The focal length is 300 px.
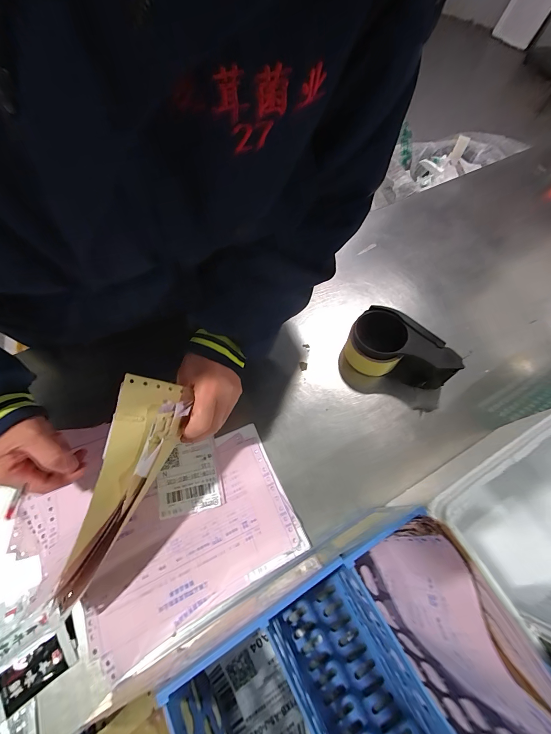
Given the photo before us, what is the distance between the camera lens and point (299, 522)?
36.1 cm

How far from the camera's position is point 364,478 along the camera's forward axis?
0.392 meters

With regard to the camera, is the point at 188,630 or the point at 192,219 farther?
the point at 188,630

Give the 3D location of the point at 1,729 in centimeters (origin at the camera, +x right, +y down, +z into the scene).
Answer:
(-25.5, 33.6, 27.4)

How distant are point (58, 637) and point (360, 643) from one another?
12.34 inches

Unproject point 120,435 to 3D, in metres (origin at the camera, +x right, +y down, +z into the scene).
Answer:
(-0.145, 0.064, 0.276)

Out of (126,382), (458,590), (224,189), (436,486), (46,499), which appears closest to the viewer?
(224,189)

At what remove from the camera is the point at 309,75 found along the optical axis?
137 millimetres

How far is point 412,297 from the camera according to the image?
534mm

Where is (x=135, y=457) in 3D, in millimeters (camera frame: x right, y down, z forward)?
(-135, 88, 284)

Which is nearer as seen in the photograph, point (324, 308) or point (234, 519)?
point (234, 519)

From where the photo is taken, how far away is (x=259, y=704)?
28.4 cm

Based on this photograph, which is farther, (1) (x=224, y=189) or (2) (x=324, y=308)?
(2) (x=324, y=308)

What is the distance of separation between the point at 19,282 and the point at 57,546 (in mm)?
298

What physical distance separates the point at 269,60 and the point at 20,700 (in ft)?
1.763

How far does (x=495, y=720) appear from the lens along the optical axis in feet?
0.758

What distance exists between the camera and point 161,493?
1.219 ft

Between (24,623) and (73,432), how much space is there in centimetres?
19.8

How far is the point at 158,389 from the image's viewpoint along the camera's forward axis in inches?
11.84

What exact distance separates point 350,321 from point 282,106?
0.403m

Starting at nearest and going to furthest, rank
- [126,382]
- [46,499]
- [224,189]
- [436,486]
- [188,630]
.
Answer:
[224,189]
[126,382]
[188,630]
[46,499]
[436,486]

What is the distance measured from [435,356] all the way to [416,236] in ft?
1.145

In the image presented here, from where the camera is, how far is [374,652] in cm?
30.8
